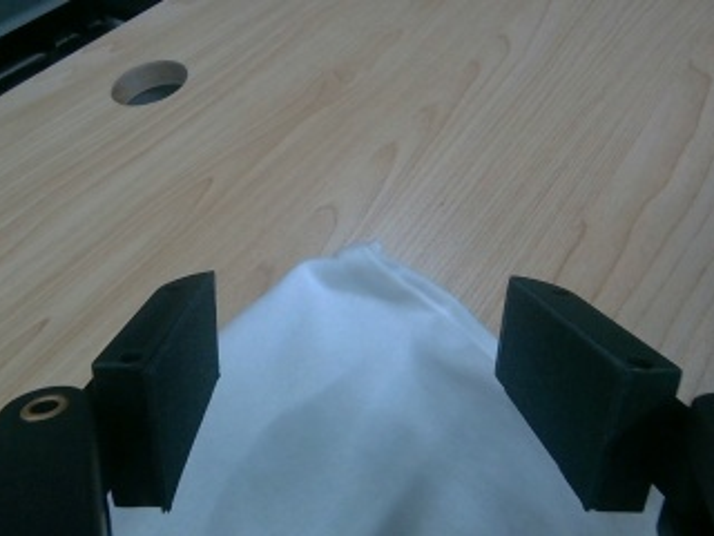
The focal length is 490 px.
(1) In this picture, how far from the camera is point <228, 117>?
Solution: 26.6 centimetres.
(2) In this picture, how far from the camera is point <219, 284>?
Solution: 19.6 centimetres.
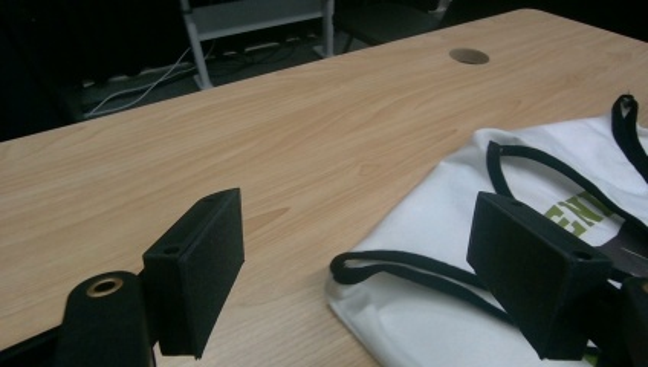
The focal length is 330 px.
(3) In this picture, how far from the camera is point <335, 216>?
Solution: 23.2 centimetres.
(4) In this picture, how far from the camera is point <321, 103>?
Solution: 33.8 centimetres.
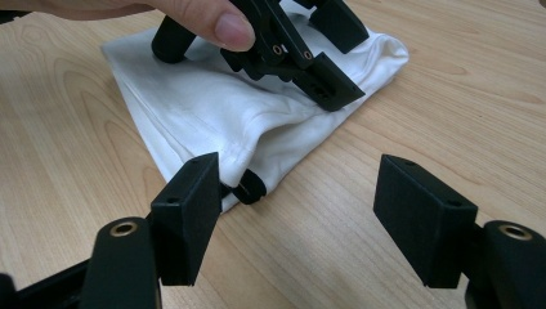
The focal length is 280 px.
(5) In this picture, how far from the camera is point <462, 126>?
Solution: 18.1 centimetres.
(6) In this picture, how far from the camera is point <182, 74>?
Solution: 19.6 centimetres.
